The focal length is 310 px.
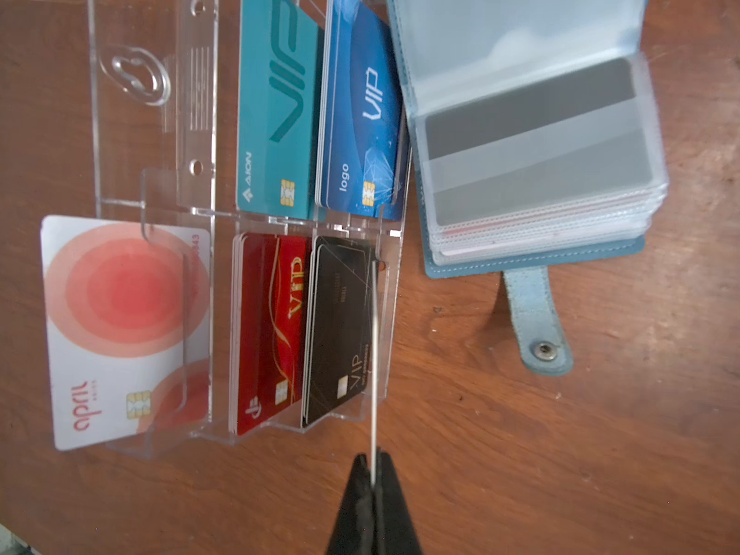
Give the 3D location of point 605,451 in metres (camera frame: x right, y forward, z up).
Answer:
(0.130, 0.168, -0.090)

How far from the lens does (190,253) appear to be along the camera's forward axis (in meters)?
0.14

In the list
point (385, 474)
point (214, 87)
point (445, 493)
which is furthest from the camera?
point (445, 493)

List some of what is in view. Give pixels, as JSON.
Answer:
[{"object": "thin credit card", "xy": [373, 366]}, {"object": "pale band", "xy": [533, 139]}, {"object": "clear acrylic rack", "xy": [154, 95]}]

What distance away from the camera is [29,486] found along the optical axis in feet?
1.10

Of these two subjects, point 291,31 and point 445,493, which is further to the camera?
point 445,493

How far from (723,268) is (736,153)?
4.9 cm

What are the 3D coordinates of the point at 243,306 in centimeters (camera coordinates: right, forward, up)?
(-5.6, 13.7, -1.2)

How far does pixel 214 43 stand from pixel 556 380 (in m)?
0.23

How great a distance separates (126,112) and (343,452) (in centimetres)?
29.0

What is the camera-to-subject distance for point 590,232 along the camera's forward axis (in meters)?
0.14

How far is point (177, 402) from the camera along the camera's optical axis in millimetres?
148

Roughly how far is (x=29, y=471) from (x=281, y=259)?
1.392ft

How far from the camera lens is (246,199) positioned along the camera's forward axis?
0.14 meters

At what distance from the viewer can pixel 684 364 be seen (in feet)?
0.51

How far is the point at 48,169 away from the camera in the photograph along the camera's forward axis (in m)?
0.28

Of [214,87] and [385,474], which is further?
[214,87]

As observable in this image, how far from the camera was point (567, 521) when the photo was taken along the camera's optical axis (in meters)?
0.18
